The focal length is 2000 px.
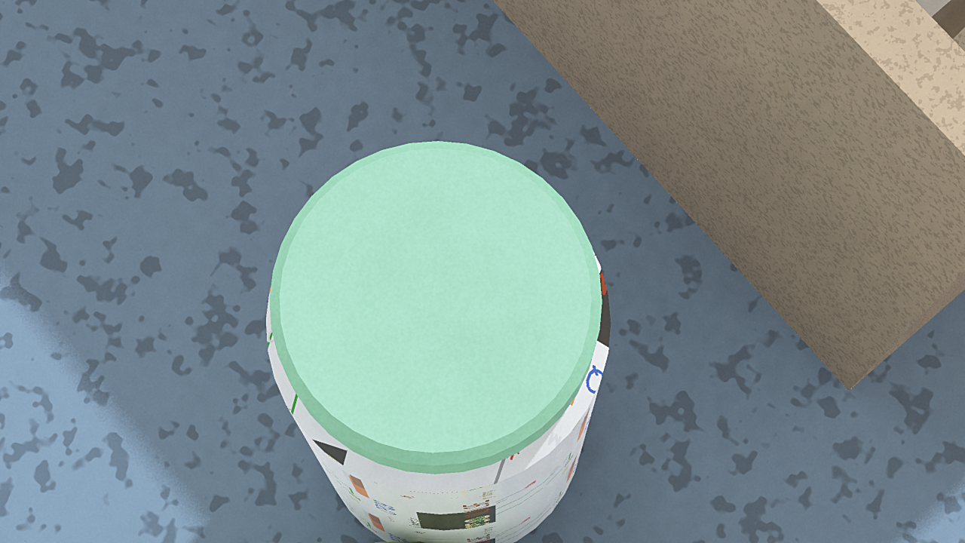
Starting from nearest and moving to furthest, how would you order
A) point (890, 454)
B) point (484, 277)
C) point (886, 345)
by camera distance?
point (484, 277) → point (886, 345) → point (890, 454)

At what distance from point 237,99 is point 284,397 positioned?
16.8 cm

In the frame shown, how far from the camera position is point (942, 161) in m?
0.36

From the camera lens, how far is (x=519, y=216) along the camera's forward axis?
14.36 inches

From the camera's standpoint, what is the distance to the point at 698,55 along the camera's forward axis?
42.6 centimetres

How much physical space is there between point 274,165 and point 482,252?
0.562 feet

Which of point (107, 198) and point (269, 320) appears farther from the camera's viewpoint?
point (107, 198)

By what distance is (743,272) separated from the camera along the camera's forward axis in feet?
1.69

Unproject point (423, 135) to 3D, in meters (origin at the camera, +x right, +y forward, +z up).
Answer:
(-0.016, 0.525, 0.036)

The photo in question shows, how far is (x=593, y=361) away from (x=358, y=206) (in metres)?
0.05

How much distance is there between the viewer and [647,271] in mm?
516

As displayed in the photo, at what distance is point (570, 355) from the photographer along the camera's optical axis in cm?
35.9

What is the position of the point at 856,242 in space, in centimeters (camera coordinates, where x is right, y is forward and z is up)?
(7.9, 42.5, 0.6)

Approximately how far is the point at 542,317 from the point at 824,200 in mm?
91

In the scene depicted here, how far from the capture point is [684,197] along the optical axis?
0.51 metres

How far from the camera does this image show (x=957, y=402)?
508 millimetres

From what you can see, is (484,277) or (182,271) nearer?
(484,277)
